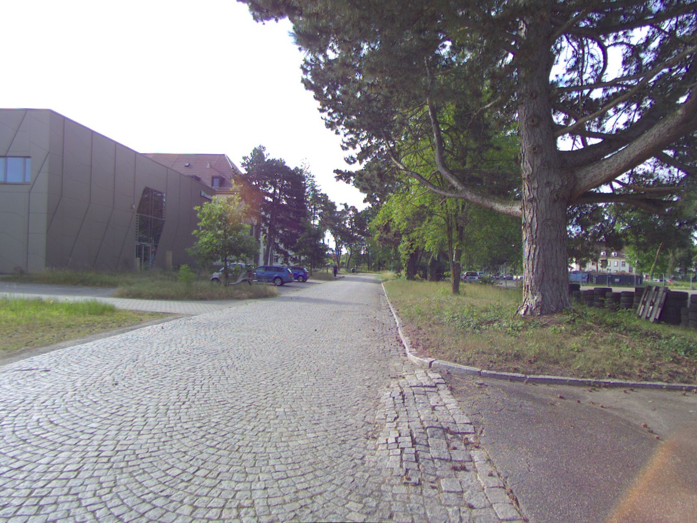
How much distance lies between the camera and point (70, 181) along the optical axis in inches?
1122

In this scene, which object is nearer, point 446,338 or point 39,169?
point 446,338

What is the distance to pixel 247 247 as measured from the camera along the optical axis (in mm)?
22189

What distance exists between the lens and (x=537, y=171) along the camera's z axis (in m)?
9.53

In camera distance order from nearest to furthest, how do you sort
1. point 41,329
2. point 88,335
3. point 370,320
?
point 88,335, point 41,329, point 370,320

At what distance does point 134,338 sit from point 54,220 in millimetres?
24633

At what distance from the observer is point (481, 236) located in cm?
2391

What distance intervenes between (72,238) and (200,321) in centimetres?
2395

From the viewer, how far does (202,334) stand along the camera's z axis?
336 inches

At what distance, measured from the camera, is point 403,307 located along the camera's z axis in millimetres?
13878

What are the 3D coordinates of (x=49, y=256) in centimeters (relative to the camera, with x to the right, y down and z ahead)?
(-1886, -27, 2676)

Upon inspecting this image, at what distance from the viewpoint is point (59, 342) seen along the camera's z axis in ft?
24.1

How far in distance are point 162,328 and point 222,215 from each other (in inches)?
538

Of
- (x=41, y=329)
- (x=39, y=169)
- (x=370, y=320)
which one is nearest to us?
(x=41, y=329)

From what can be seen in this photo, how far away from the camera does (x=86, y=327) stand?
361 inches

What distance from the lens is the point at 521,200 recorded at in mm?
9733

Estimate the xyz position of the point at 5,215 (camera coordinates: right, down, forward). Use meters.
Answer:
(-21.22, -2.72, 26.29)

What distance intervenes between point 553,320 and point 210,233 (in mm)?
17449

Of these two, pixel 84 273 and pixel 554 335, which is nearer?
pixel 554 335

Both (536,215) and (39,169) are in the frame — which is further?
(39,169)

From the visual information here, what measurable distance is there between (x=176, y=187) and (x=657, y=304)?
41.6 metres

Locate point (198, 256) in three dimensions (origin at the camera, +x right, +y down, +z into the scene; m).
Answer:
(-7.80, -0.27, 22.15)

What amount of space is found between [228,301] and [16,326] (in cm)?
759
